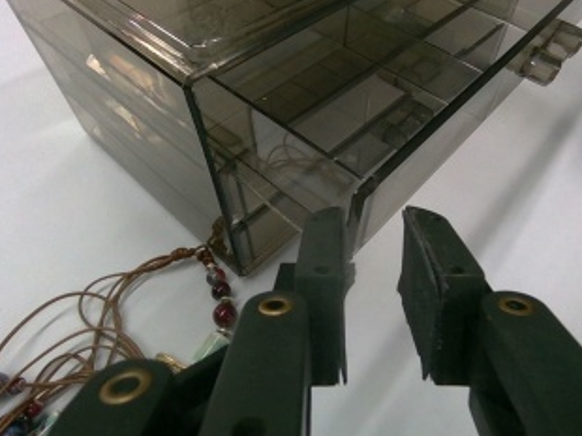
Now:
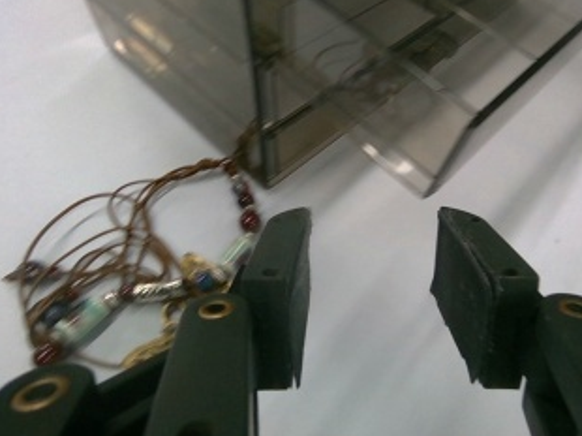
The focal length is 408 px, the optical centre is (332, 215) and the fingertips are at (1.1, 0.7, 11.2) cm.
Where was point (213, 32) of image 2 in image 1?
[174, 141]
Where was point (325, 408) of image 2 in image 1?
out of view
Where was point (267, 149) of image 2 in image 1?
[238, 241]
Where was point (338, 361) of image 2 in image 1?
out of view
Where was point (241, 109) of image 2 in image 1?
[208, 207]
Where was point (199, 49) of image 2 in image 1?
[164, 151]
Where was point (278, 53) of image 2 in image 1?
[240, 156]
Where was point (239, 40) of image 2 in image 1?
[197, 150]
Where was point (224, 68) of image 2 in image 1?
[188, 170]
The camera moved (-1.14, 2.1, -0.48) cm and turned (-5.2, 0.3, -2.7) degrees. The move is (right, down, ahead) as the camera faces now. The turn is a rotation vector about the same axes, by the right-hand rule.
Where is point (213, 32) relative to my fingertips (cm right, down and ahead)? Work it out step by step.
Same point in image 1: (174, 141)
Lens distortion: small
Without the rotation = (174, 141) rotated by (5.2, -0.3, 2.7) degrees = (173, 94)
Shift in y = 94 - 32 = 62 px
Pixels from centre = 94 - 215 = -121 px
Depth = (focal length * move down - pixels from centre * move ahead) / shift = (408 * 2.1 - (-121) * (-0.48)) / 62 = (856.8 - 58.08) / 62 = 798.72 / 62 = 12.9 cm
Right of the camera = (x - centre x) * depth / focal length = (213 - 332) * 12.9 / 408 = -3.8 cm
Down from the camera = (y - centre y) * depth / focal length = (32 - 215) * 12.9 / 408 = -5.8 cm
From the fingertips = (right, down, depth) - fingertips = (-3.8, -5.8, 12.9) - (1.1, 0.7, 11.2) = (-4.9, -6.5, 1.7) cm
Between the fingers? no
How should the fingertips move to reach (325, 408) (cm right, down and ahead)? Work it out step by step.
Same point in image 1: out of view, so can't triangulate
Depth by eye ~ 14.5 cm
Right of the camera = (x - centre x) * depth / focal length = (325 - 332) * 14.5 / 408 = -0.2 cm
Down from the camera = (y - centre y) * depth / focal length = (408 - 215) * 14.5 / 408 = 6.9 cm
From the fingertips = (right, down, depth) - fingertips = (-0.2, 6.9, 14.5) - (1.1, 0.7, 11.2) = (-1.3, 6.2, 3.3) cm
Between the fingers? no
